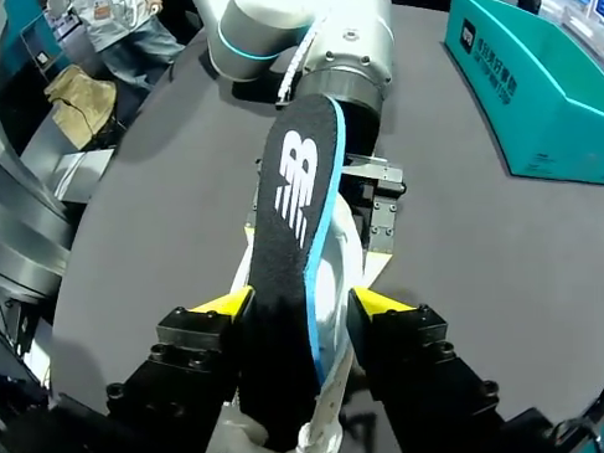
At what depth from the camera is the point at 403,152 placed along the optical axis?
294 mm

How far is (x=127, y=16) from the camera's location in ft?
2.586

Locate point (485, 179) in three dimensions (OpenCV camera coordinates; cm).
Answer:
(22.8, -5.1, 26.5)

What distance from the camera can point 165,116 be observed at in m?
0.377

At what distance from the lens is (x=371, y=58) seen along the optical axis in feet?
0.669

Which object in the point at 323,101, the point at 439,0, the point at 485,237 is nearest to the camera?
the point at 323,101

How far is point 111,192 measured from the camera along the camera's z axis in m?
0.320

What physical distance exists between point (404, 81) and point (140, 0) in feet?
4.688

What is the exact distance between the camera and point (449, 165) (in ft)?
0.915

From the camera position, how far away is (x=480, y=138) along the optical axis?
291mm

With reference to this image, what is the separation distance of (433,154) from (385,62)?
132 millimetres

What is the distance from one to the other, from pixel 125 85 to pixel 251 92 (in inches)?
56.09

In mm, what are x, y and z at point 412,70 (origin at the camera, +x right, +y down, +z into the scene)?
(193, -264, 366)

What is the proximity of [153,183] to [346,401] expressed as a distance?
344 millimetres

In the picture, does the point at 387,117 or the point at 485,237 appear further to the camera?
the point at 387,117

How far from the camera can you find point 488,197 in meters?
0.255

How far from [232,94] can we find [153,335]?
1.194 ft

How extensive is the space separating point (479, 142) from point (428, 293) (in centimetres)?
22.5

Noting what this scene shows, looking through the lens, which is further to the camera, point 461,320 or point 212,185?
point 212,185

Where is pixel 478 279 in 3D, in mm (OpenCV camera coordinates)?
(177, 60, 220)

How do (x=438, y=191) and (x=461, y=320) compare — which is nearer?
(x=461, y=320)

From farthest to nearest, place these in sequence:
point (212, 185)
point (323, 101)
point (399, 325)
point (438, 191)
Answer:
point (212, 185) → point (438, 191) → point (323, 101) → point (399, 325)

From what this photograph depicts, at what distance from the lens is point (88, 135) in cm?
112.3
